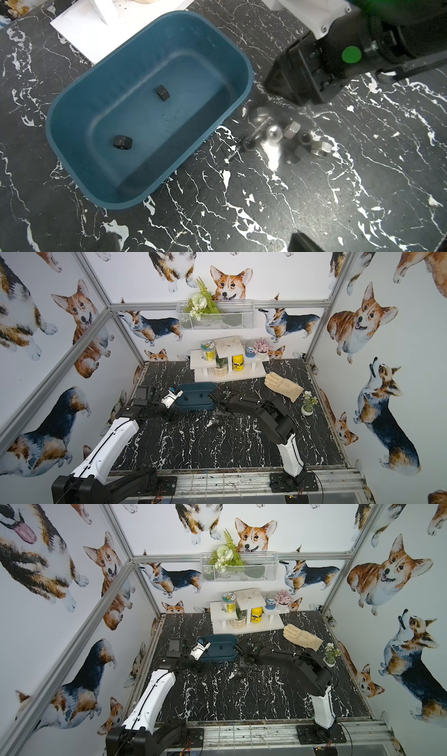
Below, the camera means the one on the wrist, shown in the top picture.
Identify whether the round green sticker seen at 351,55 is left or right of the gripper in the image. right
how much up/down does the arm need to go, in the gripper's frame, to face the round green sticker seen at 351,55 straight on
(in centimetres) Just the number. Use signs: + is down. -8
